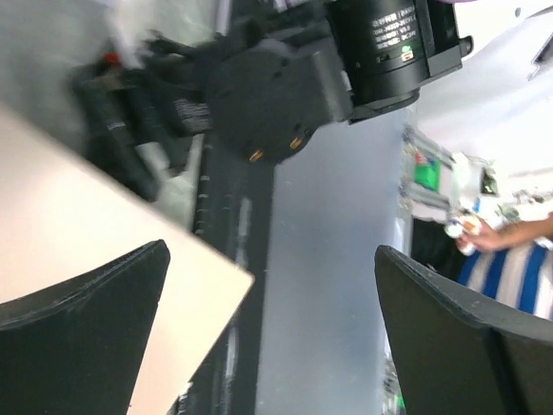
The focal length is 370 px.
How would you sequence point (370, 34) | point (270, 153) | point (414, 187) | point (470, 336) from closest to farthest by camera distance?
1. point (470, 336)
2. point (270, 153)
3. point (370, 34)
4. point (414, 187)

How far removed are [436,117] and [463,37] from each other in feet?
4.922

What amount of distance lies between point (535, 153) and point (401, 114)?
1.254m

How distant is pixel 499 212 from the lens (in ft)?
2.977

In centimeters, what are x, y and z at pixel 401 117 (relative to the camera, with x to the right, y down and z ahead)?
(27.1, -19.5, 80.1)

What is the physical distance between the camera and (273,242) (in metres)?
0.517

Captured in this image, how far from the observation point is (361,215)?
687 mm

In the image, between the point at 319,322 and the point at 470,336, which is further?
the point at 319,322

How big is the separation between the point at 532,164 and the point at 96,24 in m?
1.960

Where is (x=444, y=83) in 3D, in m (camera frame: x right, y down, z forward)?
(0.646, -0.476, 1.406)

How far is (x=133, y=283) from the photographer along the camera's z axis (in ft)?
0.392

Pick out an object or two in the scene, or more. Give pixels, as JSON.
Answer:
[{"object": "tan cover", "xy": [47, 225]}]

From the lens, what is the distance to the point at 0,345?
64 millimetres

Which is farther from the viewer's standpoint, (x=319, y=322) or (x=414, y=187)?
(x=414, y=187)

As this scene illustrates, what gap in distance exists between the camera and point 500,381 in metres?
0.063

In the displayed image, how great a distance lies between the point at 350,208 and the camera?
66.2cm

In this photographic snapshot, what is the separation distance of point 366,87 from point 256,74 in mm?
100

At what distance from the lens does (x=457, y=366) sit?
78 mm
